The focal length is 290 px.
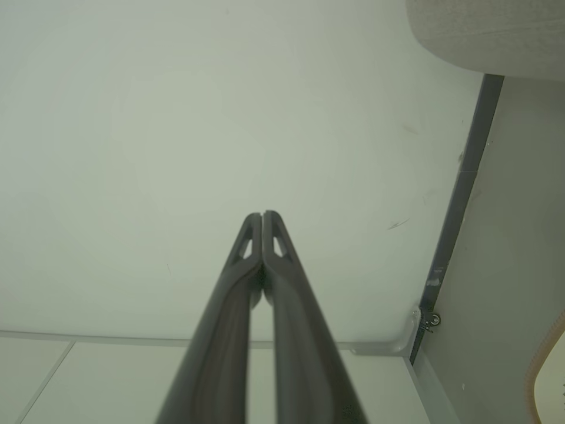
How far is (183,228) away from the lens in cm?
80.6

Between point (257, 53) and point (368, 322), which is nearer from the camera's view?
point (257, 53)

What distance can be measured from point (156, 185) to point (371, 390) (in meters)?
0.886

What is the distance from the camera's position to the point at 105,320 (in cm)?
94.3

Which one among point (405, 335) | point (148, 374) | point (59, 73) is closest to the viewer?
point (59, 73)

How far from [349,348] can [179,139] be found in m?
0.883

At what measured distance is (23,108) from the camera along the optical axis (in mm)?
629

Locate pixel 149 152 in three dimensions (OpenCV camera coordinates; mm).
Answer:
(-330, -150, 705)

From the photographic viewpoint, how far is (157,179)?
0.738 m

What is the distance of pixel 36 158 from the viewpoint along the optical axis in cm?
68.2

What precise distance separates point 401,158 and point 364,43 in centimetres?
27.9

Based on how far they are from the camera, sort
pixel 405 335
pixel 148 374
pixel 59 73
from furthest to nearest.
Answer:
pixel 405 335, pixel 148 374, pixel 59 73

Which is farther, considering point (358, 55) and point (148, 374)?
point (148, 374)

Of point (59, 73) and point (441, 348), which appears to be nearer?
point (59, 73)

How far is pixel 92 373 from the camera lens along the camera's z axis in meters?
0.828

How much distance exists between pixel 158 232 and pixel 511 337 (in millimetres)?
912

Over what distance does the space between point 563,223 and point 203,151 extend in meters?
0.748

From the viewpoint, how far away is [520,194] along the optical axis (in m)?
0.670

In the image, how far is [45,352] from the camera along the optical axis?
87.1 cm

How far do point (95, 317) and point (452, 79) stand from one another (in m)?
1.252

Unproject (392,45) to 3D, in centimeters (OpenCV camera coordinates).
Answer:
(22.8, -34.5, 65.2)

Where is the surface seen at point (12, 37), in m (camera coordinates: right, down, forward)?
(-0.578, -0.380, 0.566)

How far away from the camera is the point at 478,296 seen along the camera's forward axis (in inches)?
30.99
